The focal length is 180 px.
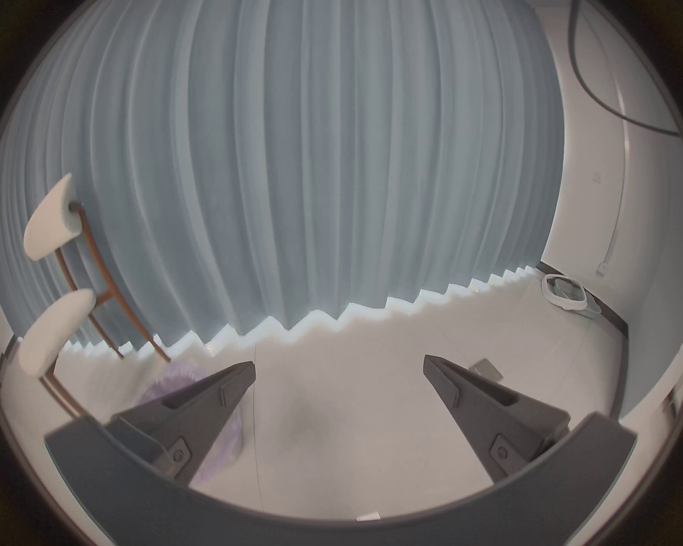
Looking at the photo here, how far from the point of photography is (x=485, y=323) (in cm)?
71.3

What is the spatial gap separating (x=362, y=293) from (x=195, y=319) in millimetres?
684

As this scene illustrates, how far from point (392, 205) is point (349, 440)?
74.4 centimetres

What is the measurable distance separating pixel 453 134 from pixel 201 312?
116.8 cm

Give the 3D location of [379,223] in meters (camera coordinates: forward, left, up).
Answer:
(0.642, -0.138, 0.175)

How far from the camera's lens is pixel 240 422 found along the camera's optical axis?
0.418 m

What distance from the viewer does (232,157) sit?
44.8cm

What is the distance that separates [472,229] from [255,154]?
918mm

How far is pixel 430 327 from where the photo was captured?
0.730m

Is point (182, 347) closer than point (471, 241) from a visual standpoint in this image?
Yes

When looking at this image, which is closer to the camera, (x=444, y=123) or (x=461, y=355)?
(x=444, y=123)

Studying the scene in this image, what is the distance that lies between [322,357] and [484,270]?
3.288 feet

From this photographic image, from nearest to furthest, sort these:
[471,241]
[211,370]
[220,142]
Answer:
1. [220,142]
2. [211,370]
3. [471,241]

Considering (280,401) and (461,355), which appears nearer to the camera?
(280,401)

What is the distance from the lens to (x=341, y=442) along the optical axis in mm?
391

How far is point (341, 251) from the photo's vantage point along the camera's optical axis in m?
0.624

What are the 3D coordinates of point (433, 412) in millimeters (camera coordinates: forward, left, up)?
(438, -282, -422)

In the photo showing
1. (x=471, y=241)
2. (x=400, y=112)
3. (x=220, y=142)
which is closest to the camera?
(x=220, y=142)

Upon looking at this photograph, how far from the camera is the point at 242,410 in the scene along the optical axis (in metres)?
0.452

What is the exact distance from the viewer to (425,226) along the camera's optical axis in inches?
27.22

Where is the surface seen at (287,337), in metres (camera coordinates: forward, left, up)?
(0.716, 0.219, -0.263)

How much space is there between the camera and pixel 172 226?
0.448 m

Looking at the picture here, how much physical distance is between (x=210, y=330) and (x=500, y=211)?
1.451m
